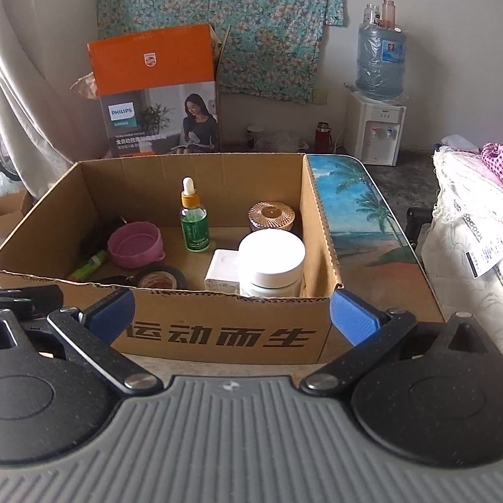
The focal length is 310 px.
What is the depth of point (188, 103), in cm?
106.5
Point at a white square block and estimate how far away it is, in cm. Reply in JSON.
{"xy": [223, 271], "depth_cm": 33.3}
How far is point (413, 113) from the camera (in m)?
1.56
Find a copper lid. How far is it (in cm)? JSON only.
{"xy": [271, 215], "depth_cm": 38.0}
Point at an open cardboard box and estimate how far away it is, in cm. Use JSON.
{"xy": [219, 334], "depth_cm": 23.5}
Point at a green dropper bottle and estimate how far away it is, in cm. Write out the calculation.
Pixel: (193, 227)
Edge pixels: (180, 216), (207, 213)
Apparent size = sqrt((207 - 180)^2 + (216 - 213)^2) = 27 px
Actual size: about 3.3 cm
Distance from the camera = focal length * actual size / apparent size = 310 * 3.3 / 27 = 37.9 cm
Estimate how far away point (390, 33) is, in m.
1.13
